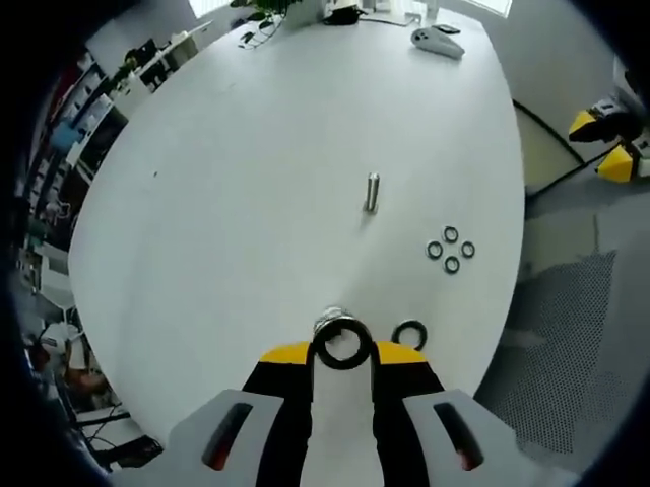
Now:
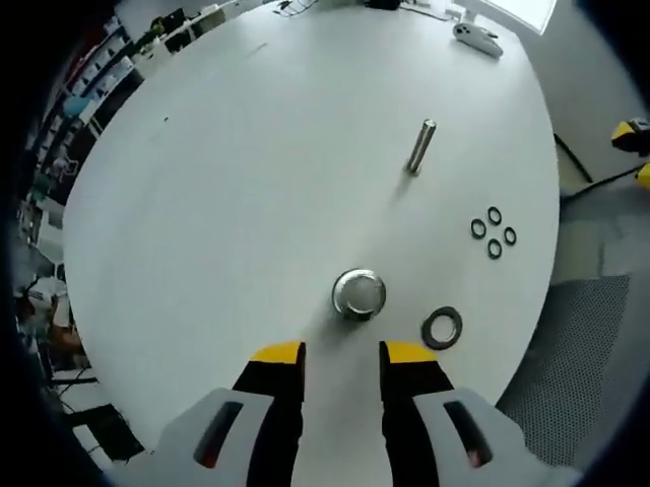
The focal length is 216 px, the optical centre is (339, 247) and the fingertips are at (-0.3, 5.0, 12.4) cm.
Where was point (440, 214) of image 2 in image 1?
[398, 244]
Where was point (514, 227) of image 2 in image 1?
[472, 240]
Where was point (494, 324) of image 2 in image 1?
[459, 329]
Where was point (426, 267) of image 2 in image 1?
[389, 291]
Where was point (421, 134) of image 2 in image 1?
[369, 185]
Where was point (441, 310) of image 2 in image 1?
[407, 323]
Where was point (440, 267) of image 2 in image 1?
[402, 289]
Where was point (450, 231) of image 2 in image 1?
[408, 257]
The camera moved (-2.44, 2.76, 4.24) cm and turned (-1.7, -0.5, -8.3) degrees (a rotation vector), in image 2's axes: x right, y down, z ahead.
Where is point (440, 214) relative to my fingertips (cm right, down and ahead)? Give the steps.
Match in image 1: (398, 244)
Lens distortion: too large to triangulate
Depth ≈ 16.8 cm
Right of the camera ≈ 8.6 cm
Down from the camera ≈ -2.8 cm
Offset = (right, down, depth) − fingertips = (8.6, -2.8, 16.8) − (-0.3, 5.0, 12.4) = (8.9, -7.8, 4.4) cm
Between the fingers? no
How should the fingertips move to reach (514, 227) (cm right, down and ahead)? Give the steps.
Match in image 1: (472, 240)
Lens distortion: too large to triangulate
Depth ≈ 16.2 cm
Right of the camera ≈ 17.4 cm
Down from the camera ≈ -2.0 cm
Offset = (right, down, depth) − fingertips = (17.4, -2.0, 16.2) − (-0.3, 5.0, 12.4) = (17.7, -7.0, 3.8) cm
Between the fingers? no
